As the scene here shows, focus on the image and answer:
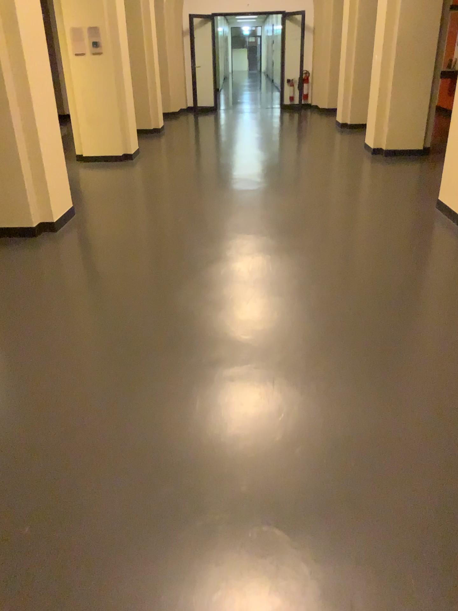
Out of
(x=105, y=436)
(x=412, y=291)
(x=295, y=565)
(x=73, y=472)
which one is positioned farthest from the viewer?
(x=412, y=291)

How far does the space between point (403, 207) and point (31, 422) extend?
388 cm

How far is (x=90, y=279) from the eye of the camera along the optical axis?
11.5 feet

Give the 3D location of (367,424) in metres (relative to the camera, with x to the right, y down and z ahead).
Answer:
(0.57, 0.52, 2.08)

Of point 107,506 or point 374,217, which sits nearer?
point 107,506

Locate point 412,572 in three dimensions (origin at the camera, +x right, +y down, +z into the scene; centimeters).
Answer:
(54, 81, 149)

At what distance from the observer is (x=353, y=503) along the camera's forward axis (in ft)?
5.65

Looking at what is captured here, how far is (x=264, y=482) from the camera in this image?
1813mm

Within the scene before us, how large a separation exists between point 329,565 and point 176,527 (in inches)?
19.4

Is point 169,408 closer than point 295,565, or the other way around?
point 295,565

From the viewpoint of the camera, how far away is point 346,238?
4.11m

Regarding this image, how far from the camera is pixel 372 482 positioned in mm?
1805

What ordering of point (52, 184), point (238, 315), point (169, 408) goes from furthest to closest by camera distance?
point (52, 184) > point (238, 315) > point (169, 408)

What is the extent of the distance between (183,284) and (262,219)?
1.50m

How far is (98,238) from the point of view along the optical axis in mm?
4270

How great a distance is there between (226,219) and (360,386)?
8.71 ft

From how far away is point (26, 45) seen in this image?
153 inches

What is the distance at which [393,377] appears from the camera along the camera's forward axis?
2.37 m

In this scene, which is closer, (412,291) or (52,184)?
(412,291)

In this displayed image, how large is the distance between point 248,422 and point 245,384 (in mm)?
271

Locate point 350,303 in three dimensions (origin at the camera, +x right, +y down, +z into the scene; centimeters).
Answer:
(75, 3, 307)

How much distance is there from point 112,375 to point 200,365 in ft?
1.42

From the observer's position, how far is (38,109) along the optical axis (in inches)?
163
